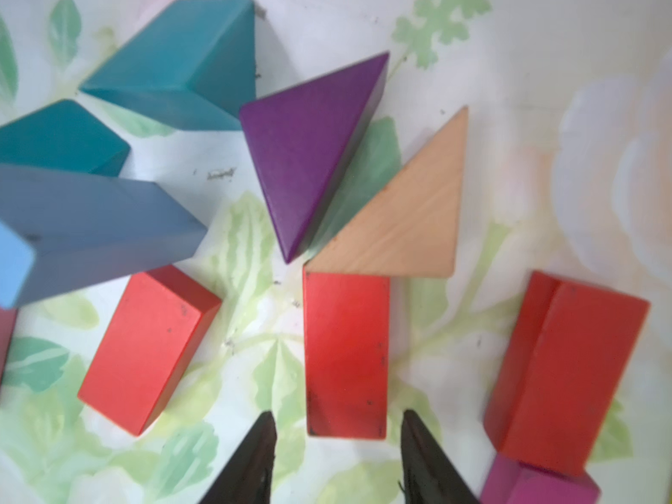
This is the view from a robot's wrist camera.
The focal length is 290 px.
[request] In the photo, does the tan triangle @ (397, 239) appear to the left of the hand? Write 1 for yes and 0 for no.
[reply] 0
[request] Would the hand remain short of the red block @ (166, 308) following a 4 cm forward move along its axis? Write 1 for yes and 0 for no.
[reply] 0
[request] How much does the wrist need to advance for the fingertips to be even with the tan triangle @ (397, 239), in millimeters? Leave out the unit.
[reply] 10
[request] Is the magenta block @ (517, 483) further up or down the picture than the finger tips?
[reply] down
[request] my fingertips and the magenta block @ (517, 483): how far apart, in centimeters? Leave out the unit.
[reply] 6.7
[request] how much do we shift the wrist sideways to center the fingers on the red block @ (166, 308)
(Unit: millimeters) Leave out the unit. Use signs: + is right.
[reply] -63
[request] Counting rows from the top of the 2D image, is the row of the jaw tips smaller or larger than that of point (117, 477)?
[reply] smaller
